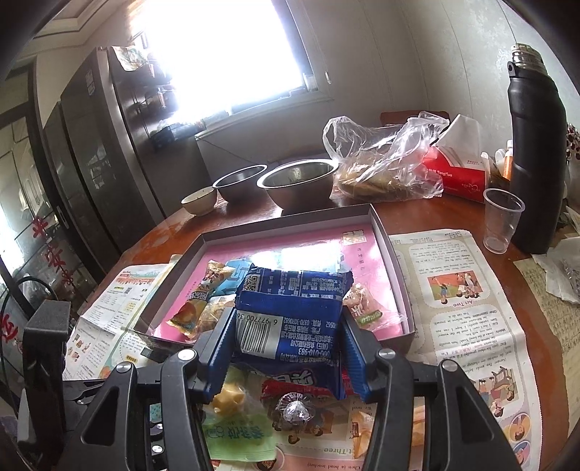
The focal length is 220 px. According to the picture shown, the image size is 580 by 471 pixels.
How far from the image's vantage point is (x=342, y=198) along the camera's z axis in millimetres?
440

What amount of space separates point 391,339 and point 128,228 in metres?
1.278

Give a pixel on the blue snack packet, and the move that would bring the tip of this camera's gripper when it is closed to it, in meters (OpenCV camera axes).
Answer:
(290, 315), offset (0.000, -0.007, -0.025)

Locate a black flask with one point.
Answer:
[537, 152]

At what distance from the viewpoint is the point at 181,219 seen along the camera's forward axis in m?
0.636

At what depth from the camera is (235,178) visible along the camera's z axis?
0.649 metres

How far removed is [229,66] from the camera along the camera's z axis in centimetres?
102.8

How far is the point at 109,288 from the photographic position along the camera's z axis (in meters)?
0.409

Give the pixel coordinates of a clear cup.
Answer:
(502, 219)

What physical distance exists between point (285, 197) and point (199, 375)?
37.2 centimetres

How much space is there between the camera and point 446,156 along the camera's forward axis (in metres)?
0.322

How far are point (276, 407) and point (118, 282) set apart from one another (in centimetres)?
49.7

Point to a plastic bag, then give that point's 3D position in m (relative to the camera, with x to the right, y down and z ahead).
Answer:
(384, 159), at (0.150, -0.145, 0.300)

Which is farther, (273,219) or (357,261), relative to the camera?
(273,219)

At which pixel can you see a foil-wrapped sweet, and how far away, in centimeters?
[294, 409], 12.0 centimeters

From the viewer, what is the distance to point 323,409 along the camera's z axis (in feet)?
0.475

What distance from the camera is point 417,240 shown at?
0.276 metres

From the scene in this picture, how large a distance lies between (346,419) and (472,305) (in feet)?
0.550

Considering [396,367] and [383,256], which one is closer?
[396,367]

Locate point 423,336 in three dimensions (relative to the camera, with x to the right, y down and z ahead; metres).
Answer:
(0.126, 0.076, 0.168)

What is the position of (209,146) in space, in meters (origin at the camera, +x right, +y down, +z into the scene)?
(-0.520, -0.713, 1.293)

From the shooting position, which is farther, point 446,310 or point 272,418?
point 446,310

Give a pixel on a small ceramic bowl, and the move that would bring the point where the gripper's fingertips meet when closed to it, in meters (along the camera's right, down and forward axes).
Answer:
(199,201), offset (-0.239, -0.177, 0.431)
